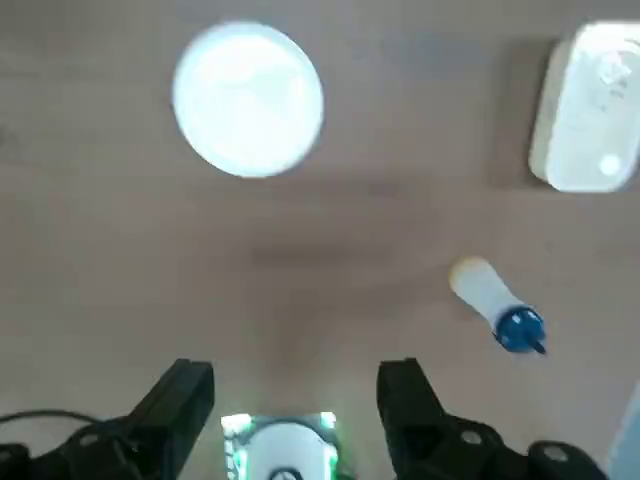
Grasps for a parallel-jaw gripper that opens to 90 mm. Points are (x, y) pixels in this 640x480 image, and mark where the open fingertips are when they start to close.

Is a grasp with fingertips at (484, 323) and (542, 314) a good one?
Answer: Yes

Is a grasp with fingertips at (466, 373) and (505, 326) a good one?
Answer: No

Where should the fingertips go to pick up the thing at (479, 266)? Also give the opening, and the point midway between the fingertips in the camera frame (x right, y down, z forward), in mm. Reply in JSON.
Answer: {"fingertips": [[487, 341], [536, 301]], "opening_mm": 78, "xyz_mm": [240, 99, 489]}

